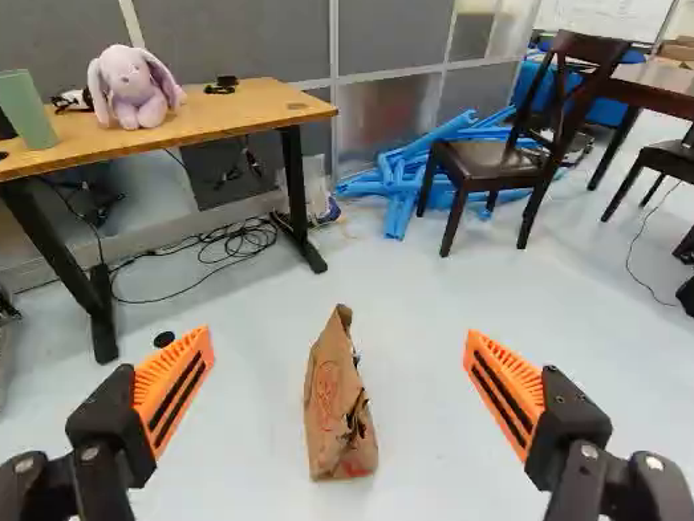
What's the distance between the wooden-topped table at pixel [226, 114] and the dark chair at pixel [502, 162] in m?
Roughly 1.174 m.
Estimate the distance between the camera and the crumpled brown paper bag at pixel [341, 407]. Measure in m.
0.760 m, roughly.
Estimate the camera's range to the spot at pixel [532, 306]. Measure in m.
It's roughly 1.350 m from the lens.
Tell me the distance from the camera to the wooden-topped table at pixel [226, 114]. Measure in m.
Close to 0.999 m.
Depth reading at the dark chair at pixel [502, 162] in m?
1.453 m.
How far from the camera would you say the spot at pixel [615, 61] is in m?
The camera is 1.086 m from the spot at pixel [615, 61].
